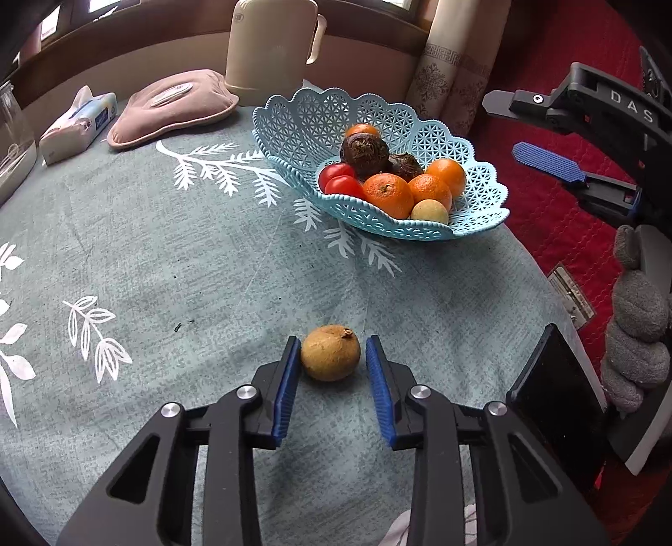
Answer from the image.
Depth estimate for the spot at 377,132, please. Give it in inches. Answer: Looking through the camera, the spot at 377,132 is about 8.8 inches away.
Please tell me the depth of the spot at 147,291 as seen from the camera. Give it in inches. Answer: The z-distance from the camera to the spot at 147,291 is 4.9 inches.
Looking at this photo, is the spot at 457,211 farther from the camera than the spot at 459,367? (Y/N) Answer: Y
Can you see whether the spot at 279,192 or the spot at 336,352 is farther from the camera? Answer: Of the spot at 279,192 and the spot at 336,352, the one sitting further away is the spot at 279,192.
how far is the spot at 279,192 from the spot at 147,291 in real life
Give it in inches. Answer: distance from the spot at 147,291 to the spot at 279,192 is roughly 4.8 inches
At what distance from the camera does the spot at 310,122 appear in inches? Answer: The z-distance from the camera to the spot at 310,122 is 8.8 inches.
